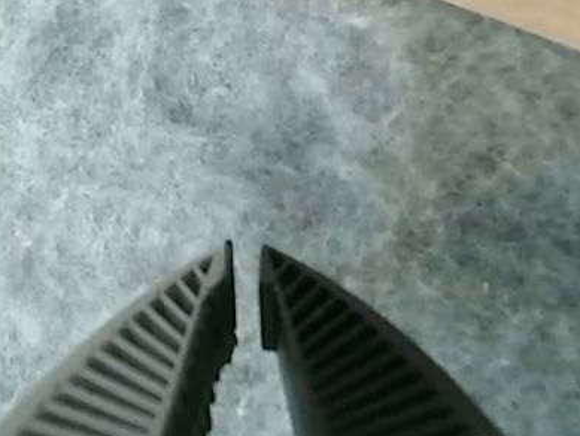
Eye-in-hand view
How far away from the viewer does the spot at pixel (x=14, y=350) sit? Report lengths in cm. Just the number.

18.0

Could you estimate how far the spot at pixel (x=492, y=132) is from the camera? Report lengths in cm. Just the number.

12.9

Estimate how far from the lens the spot at pixel (x=233, y=238) is. Report lengths in cm. Just the number.

15.2

Can you estimate how far the spot at pixel (x=252, y=166) is from the spot at pixel (x=233, y=238)? Report lengths in cm. Just the number.

1.7

Find which of the spot at pixel (x=267, y=215) and the spot at pixel (x=550, y=403) lies farther from the camera.

spot at pixel (x=267, y=215)

Is the separation between the spot at pixel (x=252, y=166) and the camera under 6 cm?

No.

